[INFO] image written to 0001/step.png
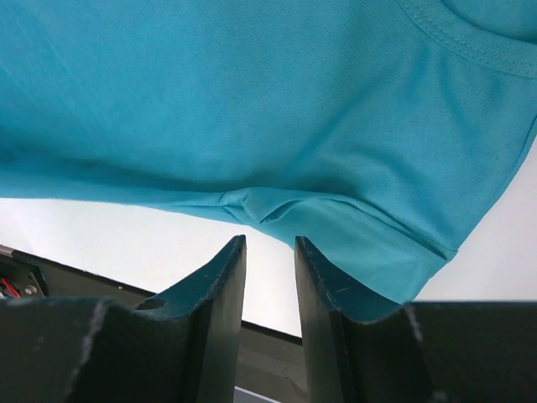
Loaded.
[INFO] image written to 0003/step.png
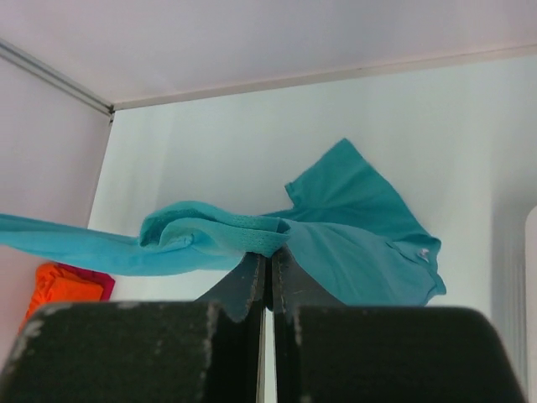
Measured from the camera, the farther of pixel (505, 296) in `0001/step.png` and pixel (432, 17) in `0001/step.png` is pixel (505, 296) in `0001/step.png`.
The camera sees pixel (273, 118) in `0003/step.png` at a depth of 26.9 inches.
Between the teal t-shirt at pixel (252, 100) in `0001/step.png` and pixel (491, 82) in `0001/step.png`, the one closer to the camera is pixel (491, 82) in `0001/step.png`.
